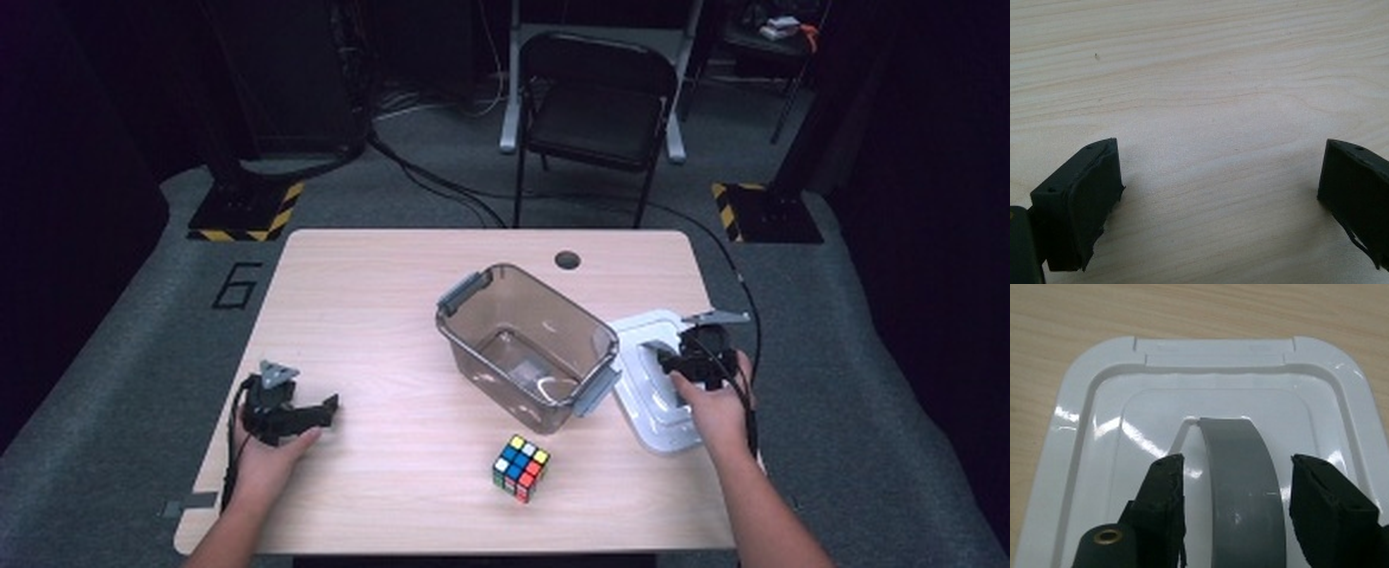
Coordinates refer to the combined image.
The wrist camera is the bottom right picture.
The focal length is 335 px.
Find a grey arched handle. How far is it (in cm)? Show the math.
Location: (1245, 505)
Endpoints: (1214, 532), (1284, 529)
Size in the image = sqrt((1284 - 1214)^2 + (532 - 529)^2) = 70 px
Real size: about 2.3 cm
Depth = focal length * real size / size in the image = 335 * 2.3 / 70 = 11.0 cm
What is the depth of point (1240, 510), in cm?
11.0
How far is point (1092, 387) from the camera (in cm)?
17.9
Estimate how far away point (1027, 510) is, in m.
0.15
